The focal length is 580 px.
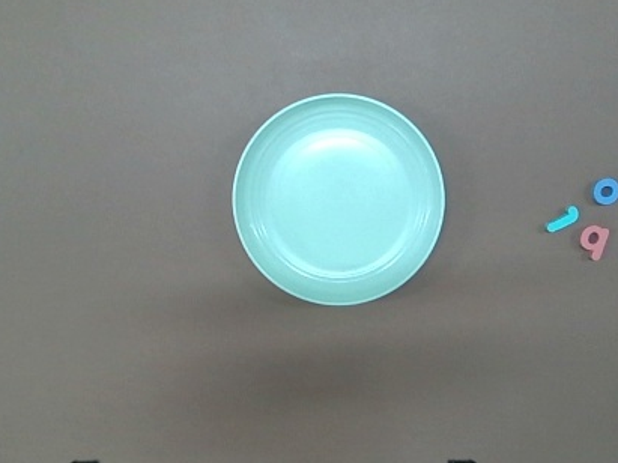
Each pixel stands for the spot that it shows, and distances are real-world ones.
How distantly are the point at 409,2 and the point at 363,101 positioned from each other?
0.103 m

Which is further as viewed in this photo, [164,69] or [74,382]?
[74,382]

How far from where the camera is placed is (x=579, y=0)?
533 millimetres

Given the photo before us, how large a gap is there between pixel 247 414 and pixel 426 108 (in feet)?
1.174

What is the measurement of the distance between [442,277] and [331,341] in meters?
0.129

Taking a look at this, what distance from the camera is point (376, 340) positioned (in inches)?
23.12

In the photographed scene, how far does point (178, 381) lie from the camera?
1.982 feet

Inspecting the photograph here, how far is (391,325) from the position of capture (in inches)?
23.01

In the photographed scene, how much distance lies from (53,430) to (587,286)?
1.889ft

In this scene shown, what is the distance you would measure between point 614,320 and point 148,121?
50.0 cm

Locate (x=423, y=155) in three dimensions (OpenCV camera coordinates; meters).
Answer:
(0.105, -0.069, 0.538)

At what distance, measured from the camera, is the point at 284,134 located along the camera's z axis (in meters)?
0.551

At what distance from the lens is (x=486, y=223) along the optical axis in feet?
1.856

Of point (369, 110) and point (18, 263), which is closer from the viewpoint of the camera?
point (369, 110)

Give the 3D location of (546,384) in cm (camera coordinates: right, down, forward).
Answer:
(24.3, 15.6, 58.6)

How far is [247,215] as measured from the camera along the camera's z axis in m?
0.555

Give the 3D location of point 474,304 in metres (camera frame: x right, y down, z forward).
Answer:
(0.165, 0.073, 0.578)

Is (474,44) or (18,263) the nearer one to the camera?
(474,44)

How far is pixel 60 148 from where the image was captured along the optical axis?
0.575 metres

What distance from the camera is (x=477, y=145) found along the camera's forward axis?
1.823 feet

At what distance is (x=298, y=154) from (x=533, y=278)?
26.1 centimetres
